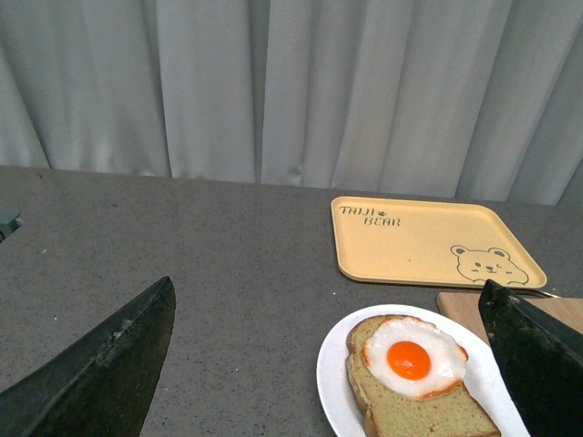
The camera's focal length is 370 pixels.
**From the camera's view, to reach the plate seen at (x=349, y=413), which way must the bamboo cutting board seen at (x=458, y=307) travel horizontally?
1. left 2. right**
1

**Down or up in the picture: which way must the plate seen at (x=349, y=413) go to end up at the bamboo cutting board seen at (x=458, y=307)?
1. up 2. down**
1

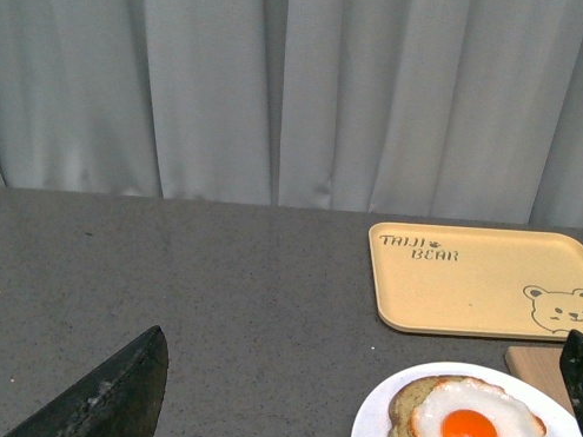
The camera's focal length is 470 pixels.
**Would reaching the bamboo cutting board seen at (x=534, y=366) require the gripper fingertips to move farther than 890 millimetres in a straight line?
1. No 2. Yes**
1

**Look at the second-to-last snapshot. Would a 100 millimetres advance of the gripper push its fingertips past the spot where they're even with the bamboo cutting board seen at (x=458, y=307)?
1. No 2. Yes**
1

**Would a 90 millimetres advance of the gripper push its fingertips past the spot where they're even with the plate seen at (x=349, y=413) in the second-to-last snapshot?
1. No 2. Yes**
1

